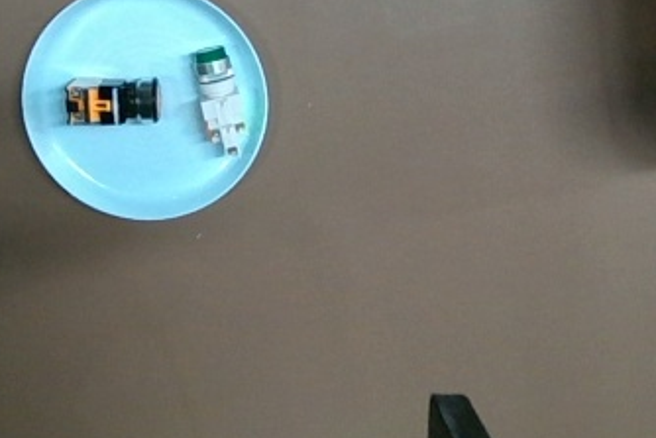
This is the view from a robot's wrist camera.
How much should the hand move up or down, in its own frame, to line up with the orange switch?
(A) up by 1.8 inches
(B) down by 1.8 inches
A
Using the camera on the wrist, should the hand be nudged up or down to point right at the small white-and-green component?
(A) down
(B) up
B
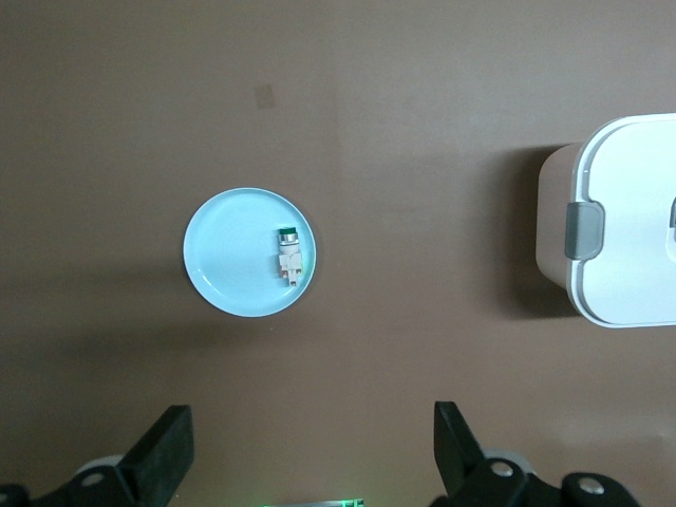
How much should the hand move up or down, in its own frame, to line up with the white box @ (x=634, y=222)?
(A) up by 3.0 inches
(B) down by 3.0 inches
A
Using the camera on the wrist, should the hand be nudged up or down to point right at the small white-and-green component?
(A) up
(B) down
A
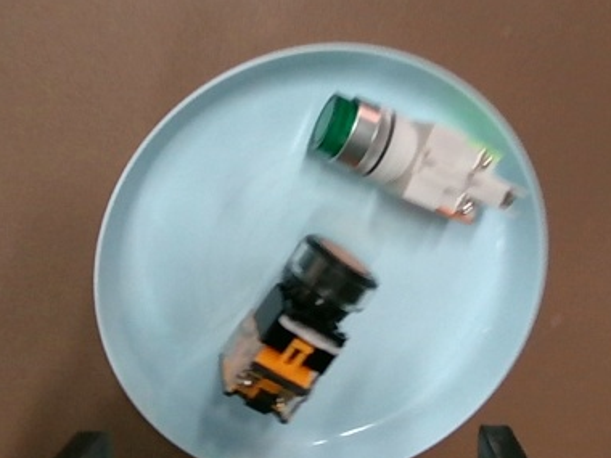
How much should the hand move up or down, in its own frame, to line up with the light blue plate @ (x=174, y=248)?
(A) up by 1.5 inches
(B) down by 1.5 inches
A
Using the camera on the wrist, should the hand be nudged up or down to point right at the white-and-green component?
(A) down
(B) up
B
